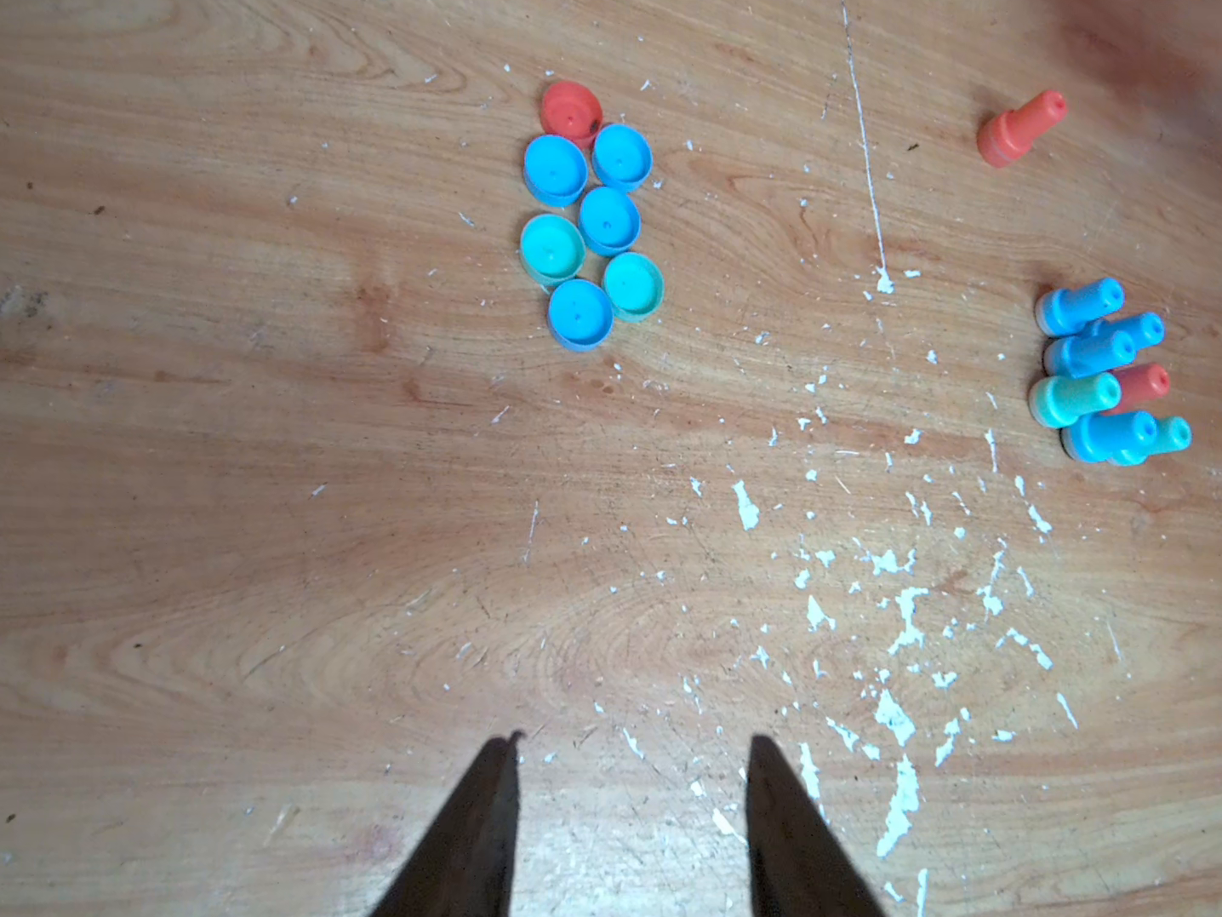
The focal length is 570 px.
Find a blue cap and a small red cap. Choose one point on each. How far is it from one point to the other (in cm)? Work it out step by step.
Blue cap: pixel (556, 168), depth ~ 24.3 cm
Small red cap: pixel (573, 114), depth ~ 24.9 cm
Offset in the image plane ~ 2.6 cm
Depth offset = 24.9 - 24.3 = 0.6 cm
Distance = sqrt(offset in the image plane**2 + depth offset**2) = sqrt(2.6**2 + 0.6**2) = 2.7 cm
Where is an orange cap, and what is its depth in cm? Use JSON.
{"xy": [1021, 125], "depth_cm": 31.9}
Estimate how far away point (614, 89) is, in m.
0.263
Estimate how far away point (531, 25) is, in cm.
25.4
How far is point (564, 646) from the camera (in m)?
0.214
